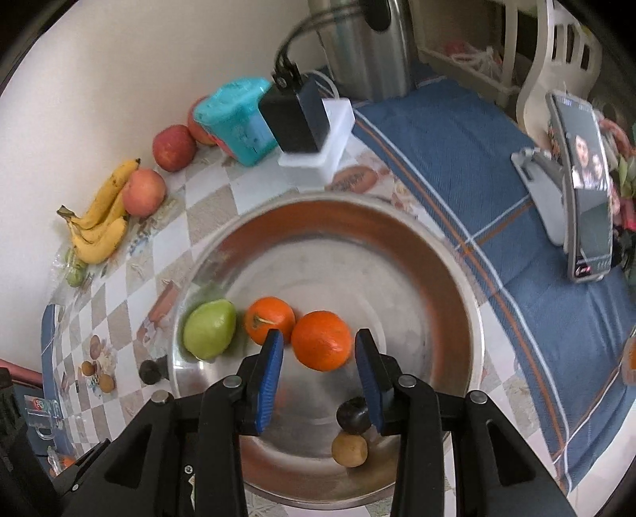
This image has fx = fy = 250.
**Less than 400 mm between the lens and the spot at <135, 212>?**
yes

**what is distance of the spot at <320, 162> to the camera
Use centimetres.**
approx. 20.3 cm

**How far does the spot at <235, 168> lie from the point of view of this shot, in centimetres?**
approx. 27.5 cm

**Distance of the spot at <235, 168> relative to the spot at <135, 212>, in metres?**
approx. 0.165 m

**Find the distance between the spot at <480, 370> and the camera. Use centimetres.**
approx. 11.2 cm

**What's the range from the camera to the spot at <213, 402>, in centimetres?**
approx. 6.3 cm

